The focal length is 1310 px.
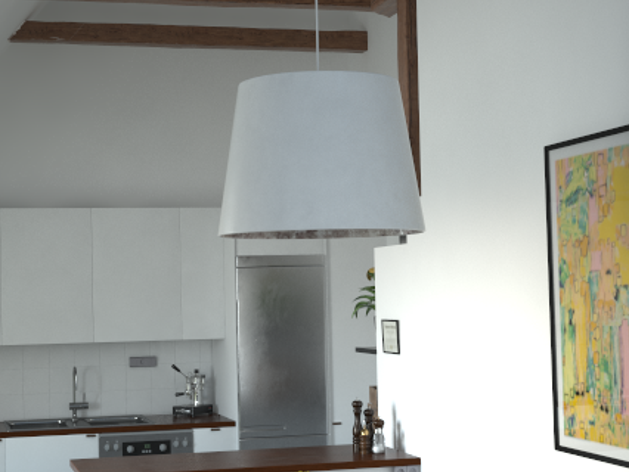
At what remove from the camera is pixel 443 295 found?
6252 millimetres

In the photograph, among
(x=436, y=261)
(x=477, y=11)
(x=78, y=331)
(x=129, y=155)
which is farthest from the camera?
(x=129, y=155)

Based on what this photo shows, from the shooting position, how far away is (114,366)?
9230 mm

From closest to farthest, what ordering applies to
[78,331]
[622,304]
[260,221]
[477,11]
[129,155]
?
[260,221] < [622,304] < [477,11] < [78,331] < [129,155]

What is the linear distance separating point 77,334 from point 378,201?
196 inches

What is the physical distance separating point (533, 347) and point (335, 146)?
63.7 inches

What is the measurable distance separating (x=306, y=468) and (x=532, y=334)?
1614mm

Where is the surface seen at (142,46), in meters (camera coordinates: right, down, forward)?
(-1.19, -1.31, 9.07)

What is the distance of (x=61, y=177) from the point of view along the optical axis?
30.2 ft

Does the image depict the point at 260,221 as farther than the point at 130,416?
No

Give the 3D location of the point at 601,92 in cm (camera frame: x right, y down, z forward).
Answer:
(104, -52, 474)

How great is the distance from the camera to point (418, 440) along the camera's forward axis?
6.60m

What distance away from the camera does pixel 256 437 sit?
8.69m

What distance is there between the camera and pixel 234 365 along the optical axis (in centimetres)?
873

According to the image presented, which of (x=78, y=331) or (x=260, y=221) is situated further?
(x=78, y=331)

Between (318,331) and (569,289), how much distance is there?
4.05 m

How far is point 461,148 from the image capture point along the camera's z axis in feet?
19.8

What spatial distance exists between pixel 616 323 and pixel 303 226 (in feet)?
4.13

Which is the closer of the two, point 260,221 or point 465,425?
point 260,221

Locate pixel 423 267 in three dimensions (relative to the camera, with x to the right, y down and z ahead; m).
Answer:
(0.54, 0.16, 6.52)

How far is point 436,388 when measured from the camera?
20.9 ft

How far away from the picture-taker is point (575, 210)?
192 inches

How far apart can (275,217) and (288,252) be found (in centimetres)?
475
